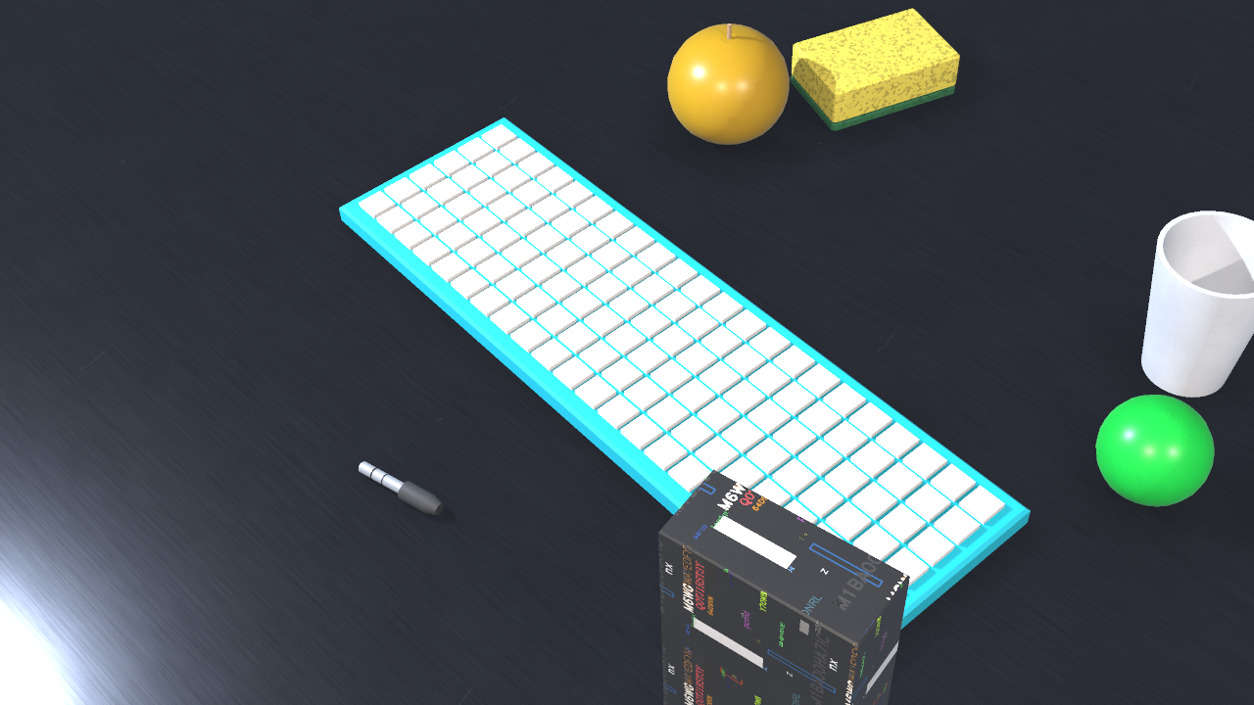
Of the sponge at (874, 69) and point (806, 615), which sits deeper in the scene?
The sponge at (874, 69).
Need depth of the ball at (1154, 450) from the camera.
About 751 millimeters.
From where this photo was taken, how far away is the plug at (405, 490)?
About 800 millimeters.
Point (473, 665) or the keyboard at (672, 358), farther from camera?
The keyboard at (672, 358).
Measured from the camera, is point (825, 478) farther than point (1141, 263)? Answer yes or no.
No.
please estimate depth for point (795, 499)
About 782 millimeters.
